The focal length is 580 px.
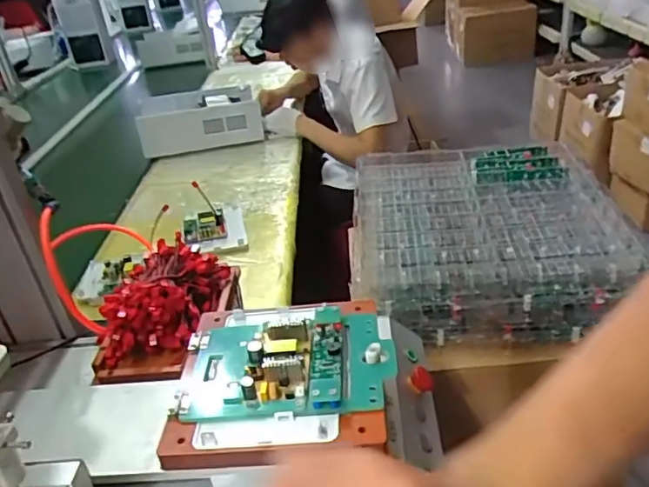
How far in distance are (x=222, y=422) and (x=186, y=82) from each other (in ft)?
6.476

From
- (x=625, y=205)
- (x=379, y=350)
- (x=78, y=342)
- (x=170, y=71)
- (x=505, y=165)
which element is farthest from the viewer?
(x=625, y=205)

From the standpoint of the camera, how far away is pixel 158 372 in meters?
0.638

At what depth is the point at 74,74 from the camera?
101.49 inches

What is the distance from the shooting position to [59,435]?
0.568 meters

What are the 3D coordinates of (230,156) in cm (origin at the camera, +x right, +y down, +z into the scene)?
(-25.0, -23.3, 154.0)

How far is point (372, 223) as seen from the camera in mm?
871

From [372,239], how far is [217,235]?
0.461m

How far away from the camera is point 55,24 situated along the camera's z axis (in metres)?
2.441

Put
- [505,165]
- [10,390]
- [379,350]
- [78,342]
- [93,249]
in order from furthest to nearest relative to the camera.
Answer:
[93,249] → [505,165] → [78,342] → [10,390] → [379,350]

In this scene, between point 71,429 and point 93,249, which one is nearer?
point 71,429

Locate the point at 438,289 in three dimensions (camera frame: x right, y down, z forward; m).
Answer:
(0.151, 0.061, 0.766)

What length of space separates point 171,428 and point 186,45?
2.246 meters

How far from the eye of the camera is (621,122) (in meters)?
2.377

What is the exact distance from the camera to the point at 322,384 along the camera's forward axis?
520mm

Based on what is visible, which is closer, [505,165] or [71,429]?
[71,429]

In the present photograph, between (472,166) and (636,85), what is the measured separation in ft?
5.776

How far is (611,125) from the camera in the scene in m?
2.451

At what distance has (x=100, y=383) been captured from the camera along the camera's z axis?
0.640m

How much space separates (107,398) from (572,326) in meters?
0.594

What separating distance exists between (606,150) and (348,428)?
7.817 feet

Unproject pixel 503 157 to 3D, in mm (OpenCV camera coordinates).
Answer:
(304, -146, 981)

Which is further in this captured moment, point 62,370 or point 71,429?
point 62,370
